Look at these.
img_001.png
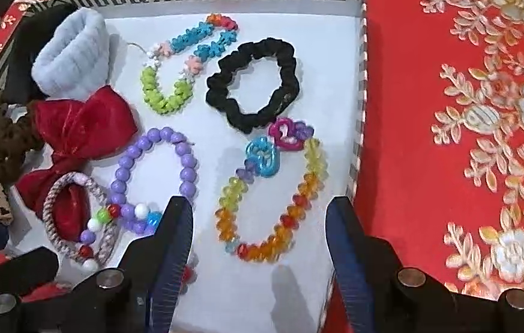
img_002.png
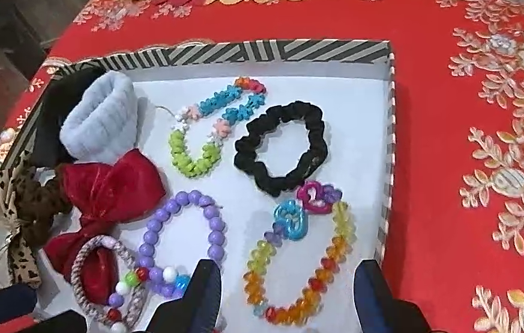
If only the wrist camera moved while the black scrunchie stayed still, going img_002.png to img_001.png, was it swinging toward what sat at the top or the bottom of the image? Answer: The bottom.
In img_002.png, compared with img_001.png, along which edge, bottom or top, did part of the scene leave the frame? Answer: Bottom.
